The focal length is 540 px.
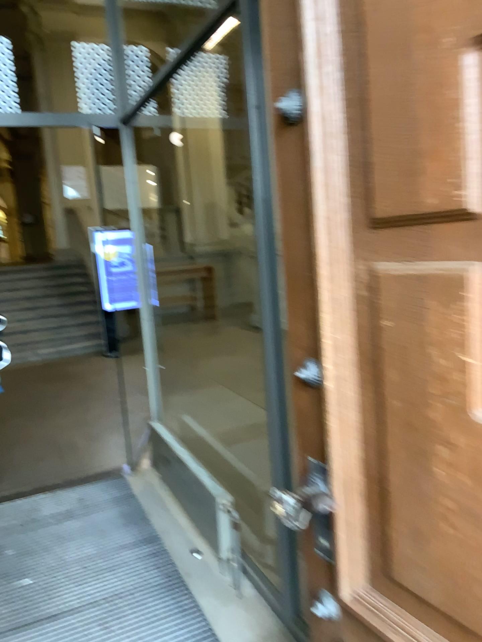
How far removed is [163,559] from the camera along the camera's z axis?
2611 mm

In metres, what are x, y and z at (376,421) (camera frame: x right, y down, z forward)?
(0.24, 0.18, 0.96)

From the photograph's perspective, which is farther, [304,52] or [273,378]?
[273,378]

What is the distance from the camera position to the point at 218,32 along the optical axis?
199cm

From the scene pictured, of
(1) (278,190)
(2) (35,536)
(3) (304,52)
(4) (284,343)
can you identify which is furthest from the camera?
(2) (35,536)

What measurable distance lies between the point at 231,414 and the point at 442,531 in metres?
3.97

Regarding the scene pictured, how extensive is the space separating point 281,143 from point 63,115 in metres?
2.69

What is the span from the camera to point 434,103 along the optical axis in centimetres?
76

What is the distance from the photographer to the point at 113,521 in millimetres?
3014

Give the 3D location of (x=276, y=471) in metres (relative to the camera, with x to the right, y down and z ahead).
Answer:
(0.12, 0.55, 1.93)

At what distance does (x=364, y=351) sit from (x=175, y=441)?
2345 millimetres

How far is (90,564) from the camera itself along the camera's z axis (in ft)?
8.61

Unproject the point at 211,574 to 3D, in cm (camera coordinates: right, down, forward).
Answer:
(-14, 116, 245)

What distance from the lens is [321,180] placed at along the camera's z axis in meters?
0.97

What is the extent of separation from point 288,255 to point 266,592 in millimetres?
1731

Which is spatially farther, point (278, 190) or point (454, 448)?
point (278, 190)

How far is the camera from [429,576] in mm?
902

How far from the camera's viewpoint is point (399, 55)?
80cm

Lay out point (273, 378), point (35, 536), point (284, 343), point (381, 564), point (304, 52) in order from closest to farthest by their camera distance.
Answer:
point (304, 52), point (381, 564), point (284, 343), point (273, 378), point (35, 536)

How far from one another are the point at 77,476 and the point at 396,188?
3380mm

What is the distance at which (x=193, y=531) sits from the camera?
2777mm

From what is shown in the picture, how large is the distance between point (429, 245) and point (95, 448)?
3.76m

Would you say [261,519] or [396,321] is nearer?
[396,321]
